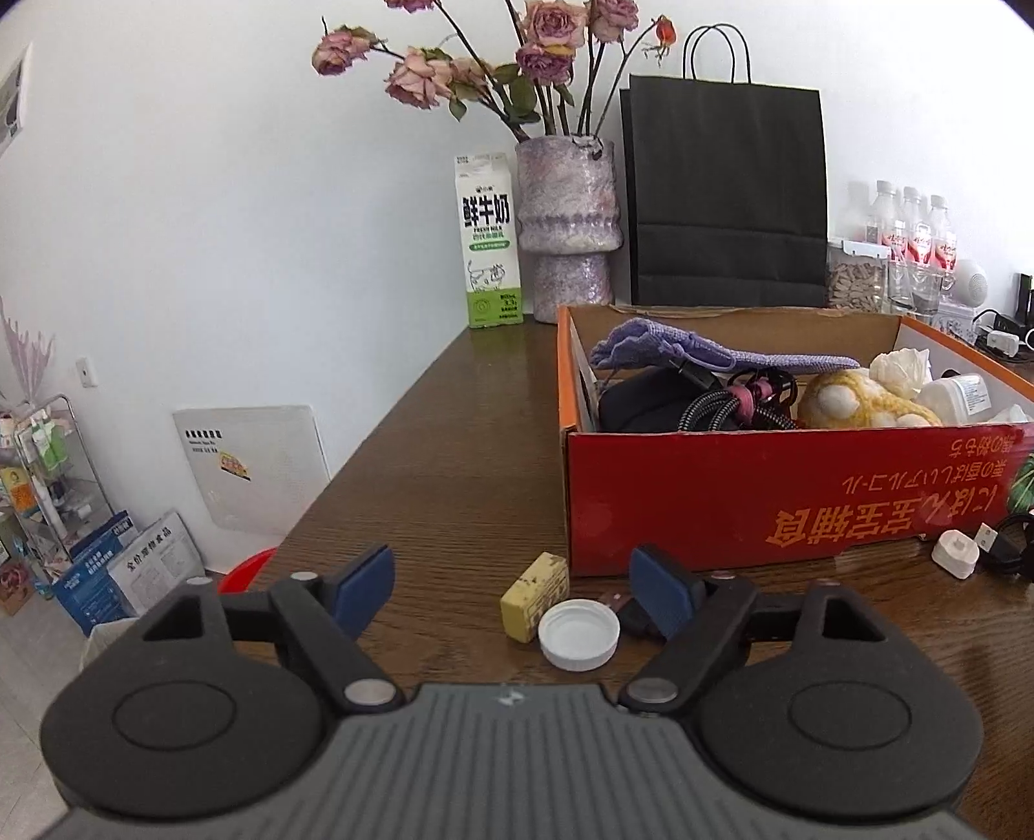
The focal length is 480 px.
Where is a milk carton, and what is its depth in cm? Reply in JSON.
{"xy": [483, 176], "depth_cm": 54.6}
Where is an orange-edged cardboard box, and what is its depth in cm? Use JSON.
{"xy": [727, 500], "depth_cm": 17.2}
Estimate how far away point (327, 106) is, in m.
0.594
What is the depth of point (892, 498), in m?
0.165
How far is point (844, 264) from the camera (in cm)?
49.2
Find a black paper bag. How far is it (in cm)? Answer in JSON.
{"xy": [723, 165], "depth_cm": 47.7}
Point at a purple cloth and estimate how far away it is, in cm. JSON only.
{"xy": [644, 342], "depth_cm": 21.5}
